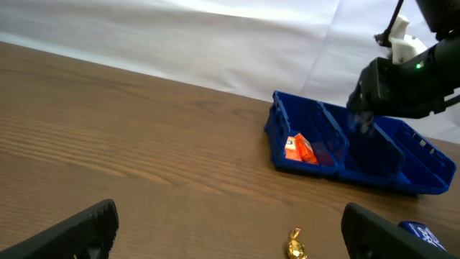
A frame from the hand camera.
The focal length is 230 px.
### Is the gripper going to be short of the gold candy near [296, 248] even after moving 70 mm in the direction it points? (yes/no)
Yes.

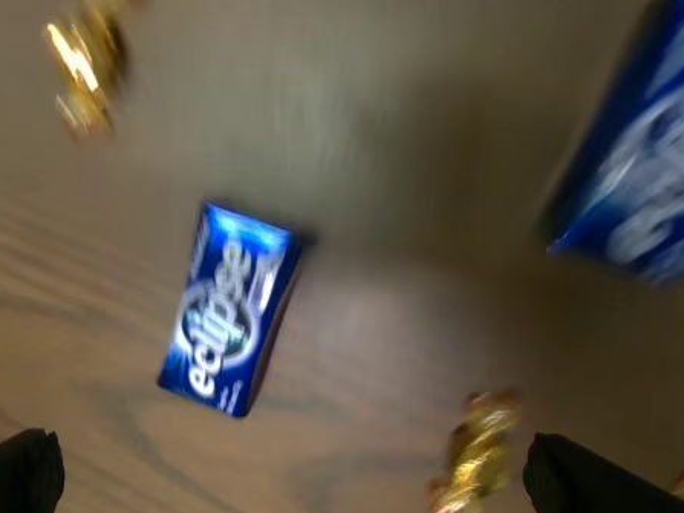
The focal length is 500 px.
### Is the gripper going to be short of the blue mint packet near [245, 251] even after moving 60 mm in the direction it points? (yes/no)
Yes.

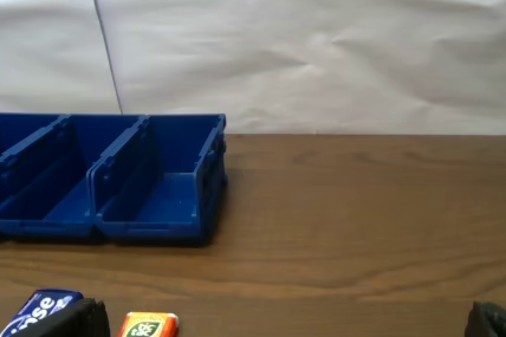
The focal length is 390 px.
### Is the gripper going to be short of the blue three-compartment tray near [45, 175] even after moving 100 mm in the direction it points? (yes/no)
Yes.

